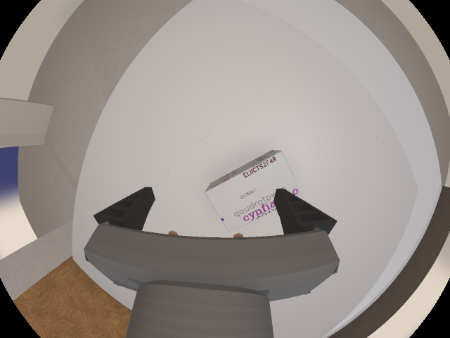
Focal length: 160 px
**alignment move for pixel (196, 232)? No need to be exact. Tell me briefly.**
You'd go 37 millimeters to the left and 129 millimeters down.

**lateral delta fingertips to the box seen at (251, 189)
No need to be exact. Tell me briefly.**
Close to 40 millimeters to the right.

**In the wrist image, what vertical offset does pixel (359, 82) have from the end effector's pointing axis? No need to be exact. Tell me briefly.**
134 millimeters up relative to the gripper axis.

**Guess how far the box seen at (251, 189) is from the lens. No need to be exact. Tell me briefly.**
174 millimeters from the camera.

**Which way and how far, horizontally and vertically, to line the fingers up with pixel (224, 101)? No need to be exact. Reply in plain English.**
9 millimeters to the right and 61 millimeters up in the end effector's frame.

**Is pixel (224, 101) still farther away than 70 millimeters along the line the tool tip is pointing? (yes/no)**
Yes.

**From the tips of the fingers, how far forward along the approach axis is pixel (359, 82)? No need to be exact. Tell me briefly.**
Something like 149 millimeters.

